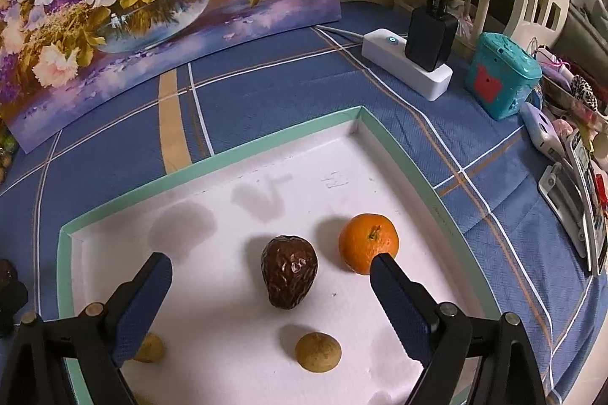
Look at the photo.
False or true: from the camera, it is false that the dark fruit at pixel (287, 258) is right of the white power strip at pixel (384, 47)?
true
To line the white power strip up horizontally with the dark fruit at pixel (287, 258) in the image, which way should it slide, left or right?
left
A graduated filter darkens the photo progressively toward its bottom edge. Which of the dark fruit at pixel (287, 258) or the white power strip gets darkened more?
the dark fruit
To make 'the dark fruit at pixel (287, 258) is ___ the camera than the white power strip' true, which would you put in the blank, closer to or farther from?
closer to
